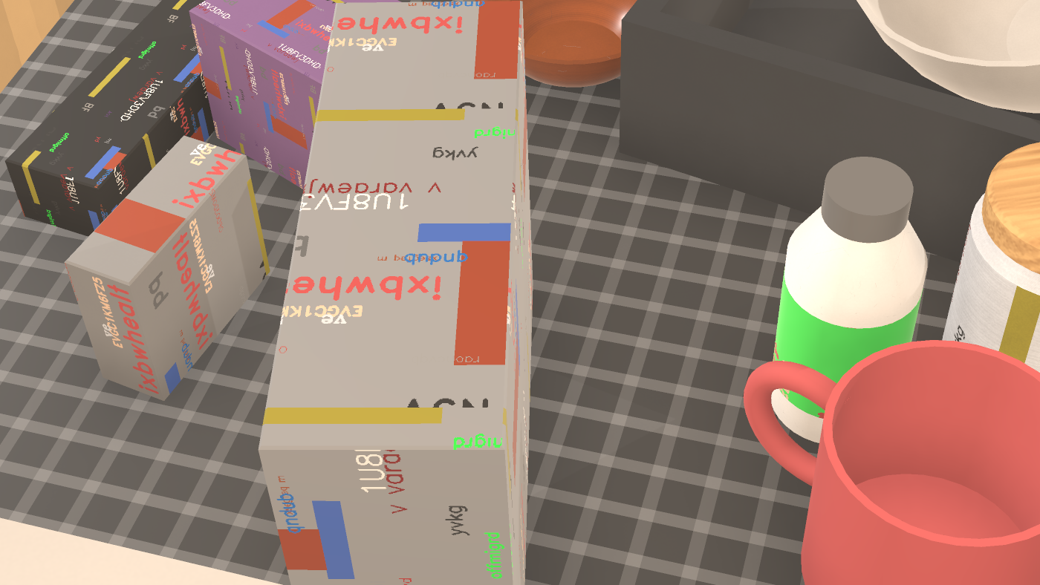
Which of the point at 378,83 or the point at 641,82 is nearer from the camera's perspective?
the point at 378,83

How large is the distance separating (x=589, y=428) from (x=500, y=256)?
15.9cm

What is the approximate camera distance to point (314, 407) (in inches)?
17.52

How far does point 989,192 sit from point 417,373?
0.241 m

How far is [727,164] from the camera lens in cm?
70.9

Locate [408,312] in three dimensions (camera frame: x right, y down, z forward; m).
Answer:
(-0.032, 0.006, 0.469)

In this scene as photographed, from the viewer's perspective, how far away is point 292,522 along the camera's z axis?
46.1 centimetres

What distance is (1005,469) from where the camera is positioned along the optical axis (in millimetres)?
575

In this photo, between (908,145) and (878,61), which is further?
(878,61)

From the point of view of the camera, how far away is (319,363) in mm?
456

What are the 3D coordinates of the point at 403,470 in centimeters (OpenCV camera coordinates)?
(-3.2, 4.9, 44.1)

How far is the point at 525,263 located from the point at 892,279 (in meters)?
0.133

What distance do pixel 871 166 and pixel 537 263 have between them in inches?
6.98

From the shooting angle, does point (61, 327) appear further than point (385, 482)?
Yes

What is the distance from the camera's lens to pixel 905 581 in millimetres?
514

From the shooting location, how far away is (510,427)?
47.0 cm

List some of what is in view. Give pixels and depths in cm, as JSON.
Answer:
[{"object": "bottle", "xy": [848, 280], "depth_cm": 55.8}, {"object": "mug", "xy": [917, 463], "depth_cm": 59.6}]

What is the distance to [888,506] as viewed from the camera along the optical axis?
23.27 inches
